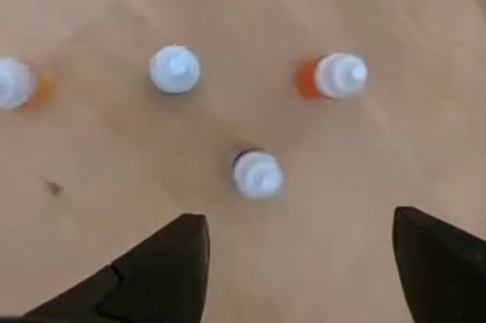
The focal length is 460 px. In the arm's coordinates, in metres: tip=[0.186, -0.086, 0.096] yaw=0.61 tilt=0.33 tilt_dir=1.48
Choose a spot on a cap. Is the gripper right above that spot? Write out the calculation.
Cap: at (258, 170)
Where the gripper would land: (246, 174)
Gap right in the image ≈ 0.004 m
Gap up in the image ≈ 0.002 m
Image right, in the arm's axes = (cos(yaw), sin(yaw)) = (cos(0.61), sin(0.61)) = (0.820, 0.573)
Image up, in the arm's axes = (-sin(yaw), cos(yaw)) = (-0.573, 0.820)
Move = gap right × image right + gap up × image up = 0.004 × (0.820, 0.573) + 0.002 × (-0.573, 0.820) = (0.002, 0.004) m
New position = tip + move = (0.186, -0.086) + (0.002, 0.004) = (0.188, -0.082) m
Distance to move = √(0.002² + 0.004²) = 0.004 m
Lined up (within 0.02 m)? 0.004 < 0.02, so yes
